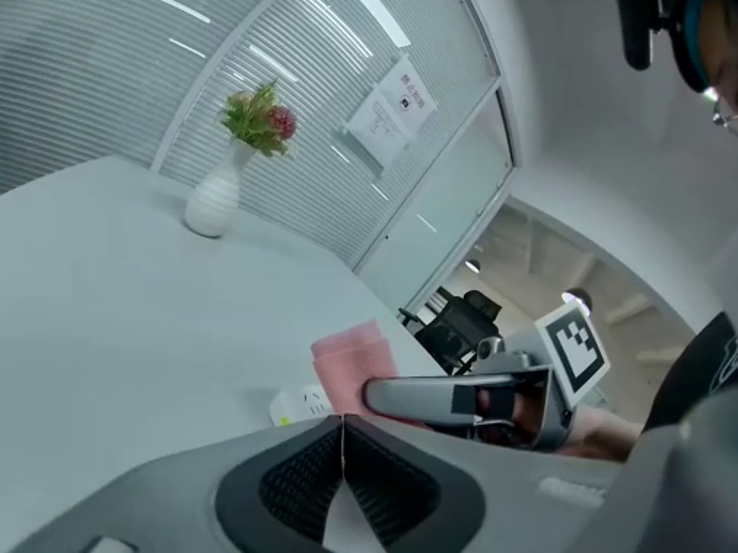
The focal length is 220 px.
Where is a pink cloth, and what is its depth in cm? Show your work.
Pixel: (355, 356)
Edges: (323, 385), (392, 358)
Apparent size = sqrt((392 - 323)**2 + (385 - 358)**2) = 74 px
Real size ~ 5.7 cm
Depth = focal length * real size / apparent size = 220 * 5.7 / 74 = 16.9 cm
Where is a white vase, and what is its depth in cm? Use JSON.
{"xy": [212, 203], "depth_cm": 36.2}
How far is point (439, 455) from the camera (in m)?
0.06
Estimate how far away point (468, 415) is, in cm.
12.5
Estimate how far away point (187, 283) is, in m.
0.26
